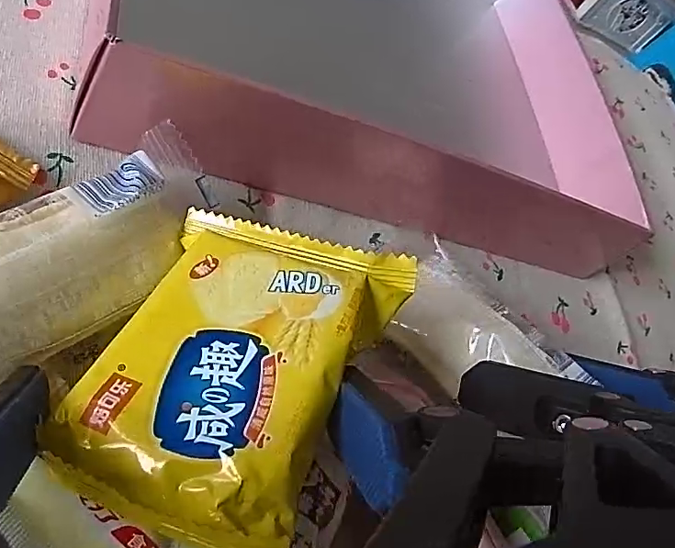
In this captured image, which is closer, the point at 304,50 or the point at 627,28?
the point at 304,50

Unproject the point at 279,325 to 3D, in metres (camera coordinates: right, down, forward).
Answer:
(-0.012, 0.011, 0.148)

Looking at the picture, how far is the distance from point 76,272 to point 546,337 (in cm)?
20.2

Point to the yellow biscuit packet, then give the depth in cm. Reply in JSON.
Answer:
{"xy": [225, 394], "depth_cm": 13.5}

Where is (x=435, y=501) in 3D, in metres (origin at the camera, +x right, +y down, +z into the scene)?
(0.013, 0.028, 0.081)

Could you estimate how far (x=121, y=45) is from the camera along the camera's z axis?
6.45 inches

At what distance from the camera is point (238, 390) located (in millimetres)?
135

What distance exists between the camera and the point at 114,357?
0.457 ft

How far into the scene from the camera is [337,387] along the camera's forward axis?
0.142 metres

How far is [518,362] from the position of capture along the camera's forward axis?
0.652 feet

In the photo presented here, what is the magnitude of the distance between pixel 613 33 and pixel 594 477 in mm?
1505

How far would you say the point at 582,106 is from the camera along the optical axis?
336mm

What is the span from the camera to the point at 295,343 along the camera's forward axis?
0.475 feet

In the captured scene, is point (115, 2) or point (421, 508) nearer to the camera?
point (421, 508)

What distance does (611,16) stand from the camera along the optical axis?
1323 millimetres

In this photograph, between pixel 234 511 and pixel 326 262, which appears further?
pixel 326 262

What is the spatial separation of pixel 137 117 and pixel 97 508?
0.110 meters

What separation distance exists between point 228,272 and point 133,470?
2.16 inches
